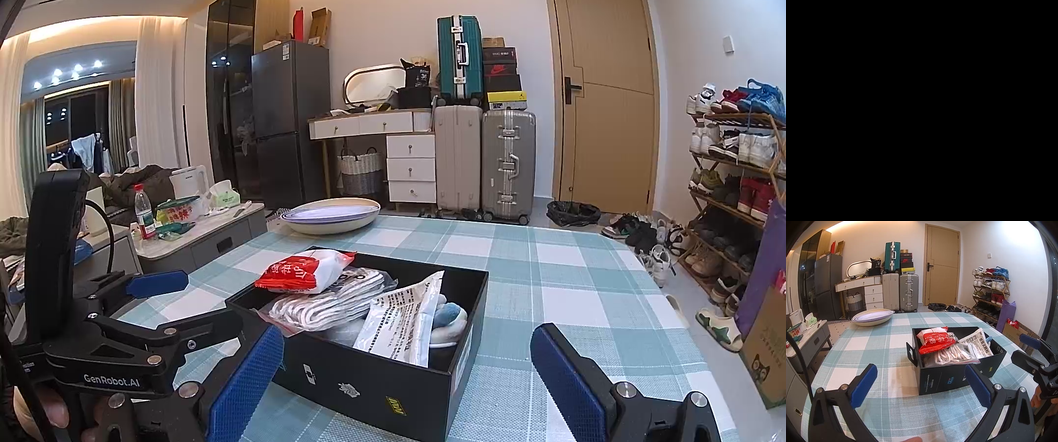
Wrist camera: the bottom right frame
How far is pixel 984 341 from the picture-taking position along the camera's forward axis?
19.0 cm

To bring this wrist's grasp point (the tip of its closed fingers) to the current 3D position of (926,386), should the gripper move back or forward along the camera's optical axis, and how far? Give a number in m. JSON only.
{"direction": "forward", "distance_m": 0.020}

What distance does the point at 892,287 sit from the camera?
5.515 ft

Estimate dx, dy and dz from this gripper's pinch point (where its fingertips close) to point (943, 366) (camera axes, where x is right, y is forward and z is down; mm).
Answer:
(29, 2, 9)

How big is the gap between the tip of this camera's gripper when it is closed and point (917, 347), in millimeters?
40

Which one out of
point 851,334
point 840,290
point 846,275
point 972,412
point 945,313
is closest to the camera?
point 972,412

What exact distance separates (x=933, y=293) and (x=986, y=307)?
1.327m

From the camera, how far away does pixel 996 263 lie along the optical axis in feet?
3.637

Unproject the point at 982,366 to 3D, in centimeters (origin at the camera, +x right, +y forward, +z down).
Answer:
(10.6, 15.4, 5.7)

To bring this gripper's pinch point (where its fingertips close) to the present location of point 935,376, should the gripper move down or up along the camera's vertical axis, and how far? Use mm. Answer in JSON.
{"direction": "down", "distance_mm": 26}

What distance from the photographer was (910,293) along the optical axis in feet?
5.828

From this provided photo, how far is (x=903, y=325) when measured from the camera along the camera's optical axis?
1.381 ft

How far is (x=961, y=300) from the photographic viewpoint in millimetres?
2442

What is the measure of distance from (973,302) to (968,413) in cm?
231.0

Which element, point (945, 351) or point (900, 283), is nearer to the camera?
point (945, 351)

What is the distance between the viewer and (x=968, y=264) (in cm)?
185.6

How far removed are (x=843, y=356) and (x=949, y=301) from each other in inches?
105.87

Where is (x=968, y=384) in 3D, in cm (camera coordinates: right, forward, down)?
(9.5, 17.8, 10.3)

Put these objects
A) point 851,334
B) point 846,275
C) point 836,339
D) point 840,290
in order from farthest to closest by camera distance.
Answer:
1. point 846,275
2. point 840,290
3. point 836,339
4. point 851,334

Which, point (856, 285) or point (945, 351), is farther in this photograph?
point (856, 285)

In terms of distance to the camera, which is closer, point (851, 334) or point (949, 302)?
point (851, 334)

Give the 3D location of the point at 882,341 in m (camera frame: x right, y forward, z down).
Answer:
(-0.121, 0.308, 0.023)

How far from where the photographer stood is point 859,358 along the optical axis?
9.14 inches

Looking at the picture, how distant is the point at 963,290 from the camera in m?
2.314

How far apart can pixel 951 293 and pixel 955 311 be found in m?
0.815

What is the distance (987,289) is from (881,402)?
1.804 metres

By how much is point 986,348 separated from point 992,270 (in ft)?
5.465
